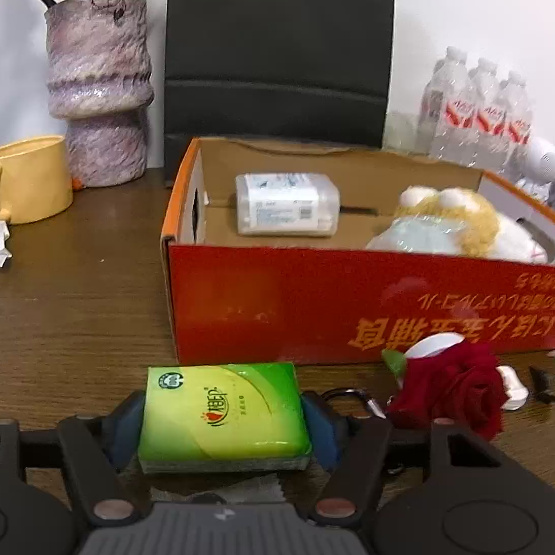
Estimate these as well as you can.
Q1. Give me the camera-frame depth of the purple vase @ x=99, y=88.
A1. 13.9 in

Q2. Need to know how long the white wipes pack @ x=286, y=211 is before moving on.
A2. 3.3 in

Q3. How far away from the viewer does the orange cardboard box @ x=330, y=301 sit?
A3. 6.4 in

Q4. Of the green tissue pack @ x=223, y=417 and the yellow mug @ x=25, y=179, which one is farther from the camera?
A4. The yellow mug

